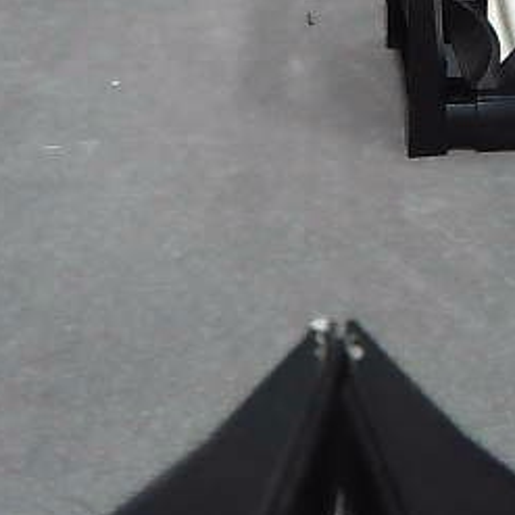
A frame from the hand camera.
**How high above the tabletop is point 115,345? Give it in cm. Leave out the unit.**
0.0

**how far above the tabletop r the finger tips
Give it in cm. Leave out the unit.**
11.7

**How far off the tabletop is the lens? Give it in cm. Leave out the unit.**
21.2

